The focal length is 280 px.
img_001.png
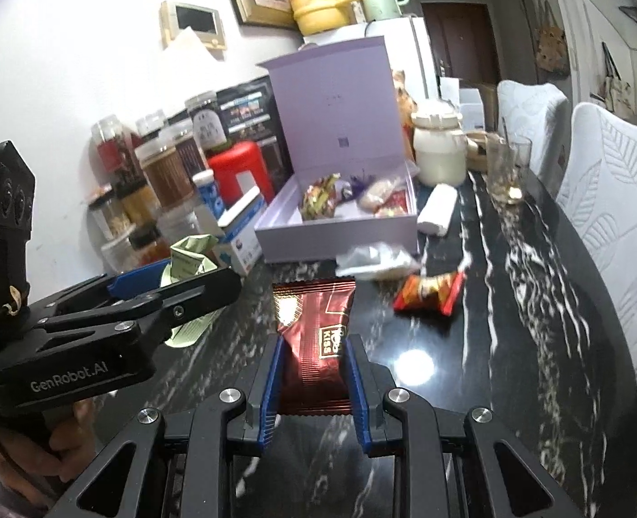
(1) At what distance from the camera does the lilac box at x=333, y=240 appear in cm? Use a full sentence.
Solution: The camera sees the lilac box at x=333, y=240 at a depth of 36.3 cm.
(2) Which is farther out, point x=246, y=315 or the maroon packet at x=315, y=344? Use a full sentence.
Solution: Comparing how far point x=246, y=315 and the maroon packet at x=315, y=344 are from the camera, the farther is point x=246, y=315.
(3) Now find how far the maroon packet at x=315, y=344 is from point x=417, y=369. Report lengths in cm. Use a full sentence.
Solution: The distance of point x=417, y=369 from the maroon packet at x=315, y=344 is about 15.1 cm.
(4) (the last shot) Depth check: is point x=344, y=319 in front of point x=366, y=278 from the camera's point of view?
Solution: yes
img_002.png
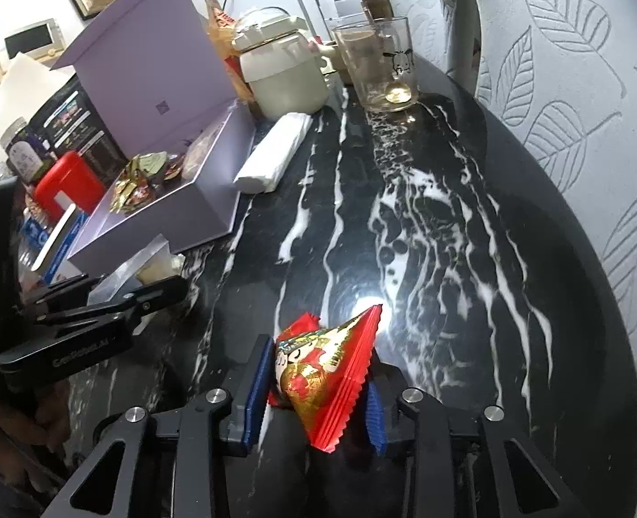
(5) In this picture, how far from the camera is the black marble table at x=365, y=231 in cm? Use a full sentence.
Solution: The range from the camera to the black marble table at x=365, y=231 is 18.2 cm.
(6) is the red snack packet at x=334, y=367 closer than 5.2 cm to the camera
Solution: no
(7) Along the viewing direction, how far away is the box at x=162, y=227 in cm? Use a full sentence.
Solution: Looking through the camera, the box at x=162, y=227 is about 21.6 cm away.
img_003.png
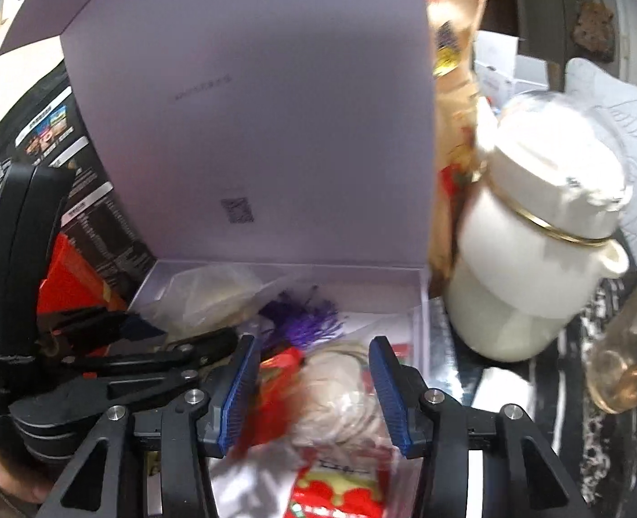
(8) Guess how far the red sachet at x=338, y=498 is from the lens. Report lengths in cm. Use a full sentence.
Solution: The distance from the camera to the red sachet at x=338, y=498 is 11.7 cm.
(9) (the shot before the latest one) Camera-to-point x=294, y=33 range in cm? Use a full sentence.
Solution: Point x=294, y=33 sits 25.4 cm from the camera.
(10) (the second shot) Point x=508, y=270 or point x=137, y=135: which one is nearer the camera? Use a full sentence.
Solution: Out of point x=508, y=270 and point x=137, y=135, closest to the camera is point x=508, y=270.
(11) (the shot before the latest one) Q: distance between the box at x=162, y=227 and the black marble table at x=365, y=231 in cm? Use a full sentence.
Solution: distance from the box at x=162, y=227 to the black marble table at x=365, y=231 is roughly 17.2 cm
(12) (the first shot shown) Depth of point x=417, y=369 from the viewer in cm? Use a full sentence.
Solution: The z-distance from the camera to point x=417, y=369 is 22.1 cm.
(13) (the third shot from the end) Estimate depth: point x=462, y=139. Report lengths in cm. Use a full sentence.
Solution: Point x=462, y=139 appears at a camera distance of 40.3 cm.
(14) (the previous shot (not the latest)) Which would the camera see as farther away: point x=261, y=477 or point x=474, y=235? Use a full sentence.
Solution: Between point x=261, y=477 and point x=474, y=235, the object deeper in the scene is point x=474, y=235.
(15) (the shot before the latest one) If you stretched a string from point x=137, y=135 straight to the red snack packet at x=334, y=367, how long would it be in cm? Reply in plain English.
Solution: Straight-line distance, point x=137, y=135 to the red snack packet at x=334, y=367: 45.1 cm.
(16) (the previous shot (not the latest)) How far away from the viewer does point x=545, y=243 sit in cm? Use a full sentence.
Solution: The range from the camera to point x=545, y=243 is 13.1 cm.
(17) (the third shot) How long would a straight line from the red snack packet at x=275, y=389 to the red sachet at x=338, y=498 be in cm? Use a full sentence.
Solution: Going straight from the red snack packet at x=275, y=389 to the red sachet at x=338, y=498 covers 8.0 cm.
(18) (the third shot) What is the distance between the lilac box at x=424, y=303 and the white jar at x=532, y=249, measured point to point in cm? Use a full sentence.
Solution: Taking depth into account, the lilac box at x=424, y=303 and the white jar at x=532, y=249 are 6.9 cm apart.
